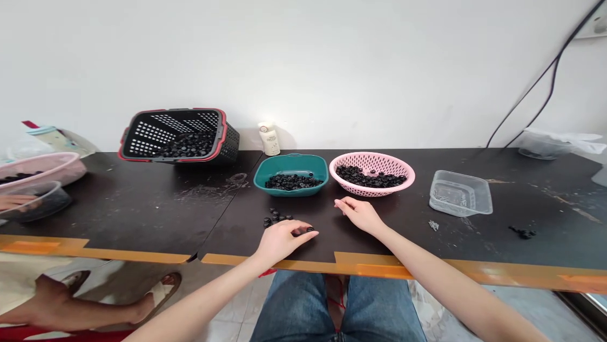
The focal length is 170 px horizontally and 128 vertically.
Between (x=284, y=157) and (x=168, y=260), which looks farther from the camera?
(x=284, y=157)

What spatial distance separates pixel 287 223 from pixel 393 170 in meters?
0.40

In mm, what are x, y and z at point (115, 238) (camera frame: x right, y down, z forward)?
(-468, 222, 427)

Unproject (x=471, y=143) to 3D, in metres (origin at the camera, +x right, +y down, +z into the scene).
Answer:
(0.679, -0.146, 0.693)

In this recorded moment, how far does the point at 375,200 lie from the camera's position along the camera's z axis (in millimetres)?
495

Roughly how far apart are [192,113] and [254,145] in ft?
0.87

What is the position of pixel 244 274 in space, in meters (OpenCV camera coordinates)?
(-0.101, 0.233, 0.294)

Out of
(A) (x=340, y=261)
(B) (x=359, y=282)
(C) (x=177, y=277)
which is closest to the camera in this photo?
(A) (x=340, y=261)

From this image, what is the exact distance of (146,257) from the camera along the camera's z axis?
0.38 metres

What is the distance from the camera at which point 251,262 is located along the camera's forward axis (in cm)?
31.3

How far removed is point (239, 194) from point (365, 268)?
0.41m

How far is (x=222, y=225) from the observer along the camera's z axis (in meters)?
0.44

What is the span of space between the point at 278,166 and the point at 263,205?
18.4 cm

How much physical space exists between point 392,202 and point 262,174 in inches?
15.57

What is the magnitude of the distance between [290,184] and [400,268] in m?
0.35

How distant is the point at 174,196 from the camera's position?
0.56 meters

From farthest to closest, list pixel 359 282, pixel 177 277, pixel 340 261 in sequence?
pixel 177 277, pixel 359 282, pixel 340 261

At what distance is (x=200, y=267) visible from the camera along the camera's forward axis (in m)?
1.04

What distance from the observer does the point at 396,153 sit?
74.8cm

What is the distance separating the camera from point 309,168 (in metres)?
0.59

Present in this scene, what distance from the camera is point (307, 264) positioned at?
0.35 metres

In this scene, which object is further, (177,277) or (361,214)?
(177,277)

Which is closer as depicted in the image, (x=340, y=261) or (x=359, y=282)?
(x=340, y=261)
